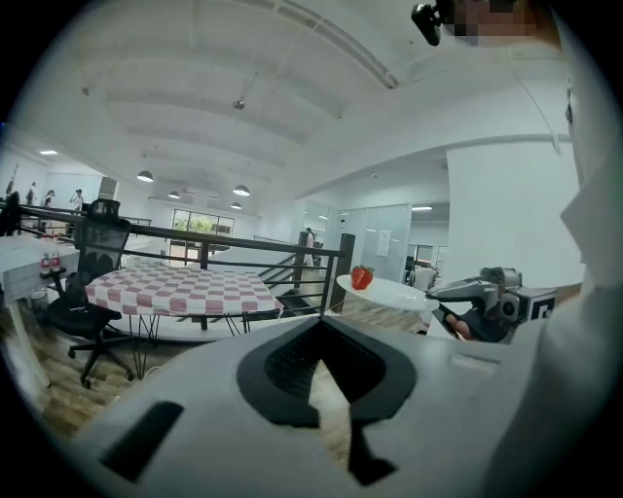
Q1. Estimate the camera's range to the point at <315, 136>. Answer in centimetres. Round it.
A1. 313 cm

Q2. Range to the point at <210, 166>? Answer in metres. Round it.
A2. 4.39 m

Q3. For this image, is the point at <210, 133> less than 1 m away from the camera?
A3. nope

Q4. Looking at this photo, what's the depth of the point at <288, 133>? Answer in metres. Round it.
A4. 3.22 m

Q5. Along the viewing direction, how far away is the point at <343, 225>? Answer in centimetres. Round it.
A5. 513 cm

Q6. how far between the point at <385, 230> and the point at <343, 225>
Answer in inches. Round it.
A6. 66 in

